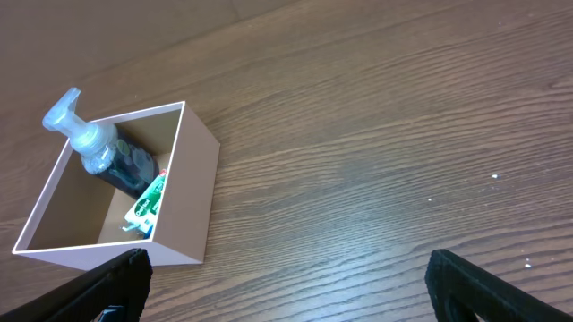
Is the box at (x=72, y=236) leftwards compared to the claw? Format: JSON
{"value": true}
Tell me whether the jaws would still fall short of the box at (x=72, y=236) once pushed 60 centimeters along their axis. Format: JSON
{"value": false}
